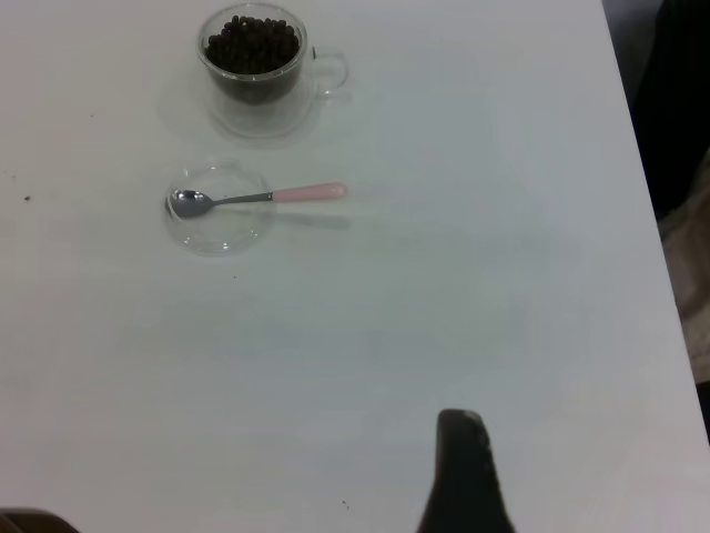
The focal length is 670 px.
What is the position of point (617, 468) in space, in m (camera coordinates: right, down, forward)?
(0.181, 0.132, 0.460)

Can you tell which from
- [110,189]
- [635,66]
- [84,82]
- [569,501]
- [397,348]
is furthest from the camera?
[635,66]

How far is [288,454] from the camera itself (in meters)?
0.46

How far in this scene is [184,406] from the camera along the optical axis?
0.47 metres

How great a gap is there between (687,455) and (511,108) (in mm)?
323

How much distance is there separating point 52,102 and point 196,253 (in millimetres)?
207

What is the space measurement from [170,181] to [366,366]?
0.23 metres

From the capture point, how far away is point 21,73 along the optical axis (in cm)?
61.3

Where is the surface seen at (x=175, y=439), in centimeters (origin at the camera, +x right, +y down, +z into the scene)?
(-11.7, 11.3, 45.9)

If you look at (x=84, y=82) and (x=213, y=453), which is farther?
(x=84, y=82)

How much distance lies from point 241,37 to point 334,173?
0.431 ft

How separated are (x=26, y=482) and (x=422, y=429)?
0.26m

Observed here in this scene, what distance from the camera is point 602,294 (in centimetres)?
52.4

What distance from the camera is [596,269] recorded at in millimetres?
535

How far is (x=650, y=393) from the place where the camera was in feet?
1.59

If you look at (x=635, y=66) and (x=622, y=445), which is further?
(x=635, y=66)

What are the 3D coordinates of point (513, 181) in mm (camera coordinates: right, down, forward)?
(139, -77, 574)

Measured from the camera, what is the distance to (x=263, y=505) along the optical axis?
1.445 ft

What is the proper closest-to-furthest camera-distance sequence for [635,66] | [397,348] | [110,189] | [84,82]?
[397,348], [110,189], [84,82], [635,66]

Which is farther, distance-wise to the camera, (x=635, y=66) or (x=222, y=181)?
(x=635, y=66)

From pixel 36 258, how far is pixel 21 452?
0.492 feet

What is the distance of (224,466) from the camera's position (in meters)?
0.45

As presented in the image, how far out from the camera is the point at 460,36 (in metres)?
0.66
